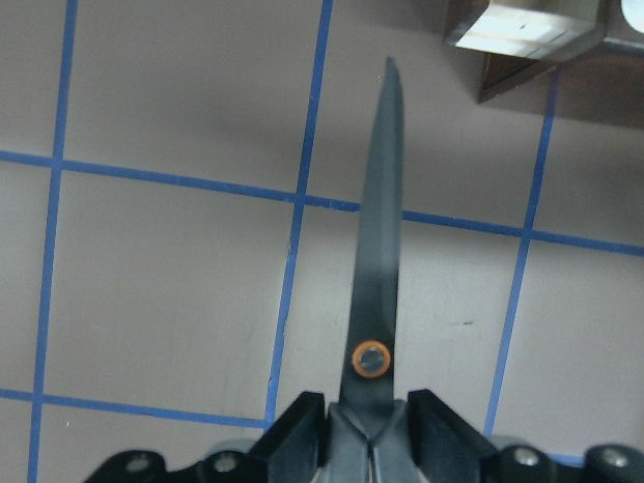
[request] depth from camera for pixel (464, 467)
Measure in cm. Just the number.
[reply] 10.9
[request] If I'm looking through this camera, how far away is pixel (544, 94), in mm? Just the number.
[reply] 476
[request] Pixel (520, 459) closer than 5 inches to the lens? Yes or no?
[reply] yes
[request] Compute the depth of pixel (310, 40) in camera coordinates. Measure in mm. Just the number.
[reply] 465
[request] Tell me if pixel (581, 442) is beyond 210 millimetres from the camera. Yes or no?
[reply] yes
